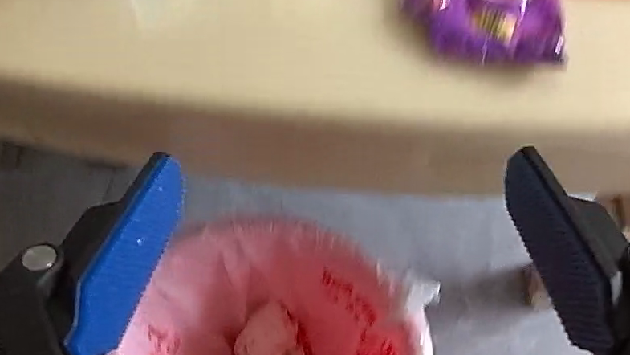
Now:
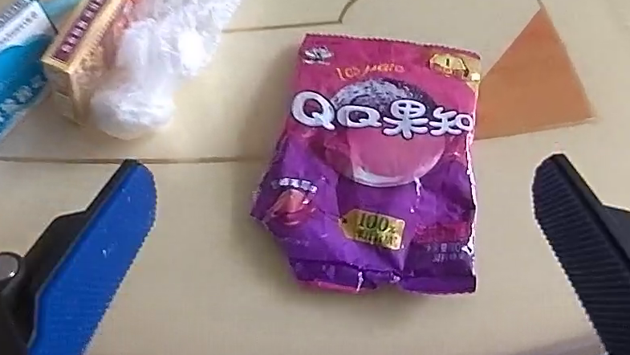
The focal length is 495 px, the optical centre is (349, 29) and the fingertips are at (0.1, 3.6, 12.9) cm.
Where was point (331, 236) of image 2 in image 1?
[463, 23]
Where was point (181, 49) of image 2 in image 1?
out of view
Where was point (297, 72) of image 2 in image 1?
out of view
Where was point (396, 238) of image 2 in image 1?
[509, 32]
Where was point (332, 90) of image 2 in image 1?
out of view
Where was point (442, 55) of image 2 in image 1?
out of view
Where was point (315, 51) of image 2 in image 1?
out of view
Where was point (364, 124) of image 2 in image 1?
out of view
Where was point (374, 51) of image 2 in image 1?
out of view
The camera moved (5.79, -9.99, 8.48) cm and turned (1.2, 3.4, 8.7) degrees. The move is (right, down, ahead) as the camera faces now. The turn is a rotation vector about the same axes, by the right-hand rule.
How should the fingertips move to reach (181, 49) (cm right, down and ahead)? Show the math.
Match in image 1: out of view, so can't triangulate
Estimated depth: about 25.8 cm
Right of the camera: about -9.1 cm
Down from the camera: about 1.1 cm
Offset = (right, down, depth) - fingertips = (-9.1, 1.1, 25.8) - (0.1, 3.6, 12.9) = (-9.2, -2.5, 12.9) cm
Between the fingers? no
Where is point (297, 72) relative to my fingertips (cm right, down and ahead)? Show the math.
Match in image 1: out of view, so can't triangulate
Estimated depth: about 28.1 cm
Right of the camera = (x - centre x) * depth / focal length = (297 - 349) * 28.1 / 495 = -3.0 cm
Down from the camera = (y - centre y) * depth / focal length = (72 - 29) * 28.1 / 495 = 2.4 cm
Offset = (right, down, depth) - fingertips = (-3.0, 2.4, 28.1) - (0.1, 3.6, 12.9) = (-3.1, -1.2, 15.2) cm
Between the fingers? no
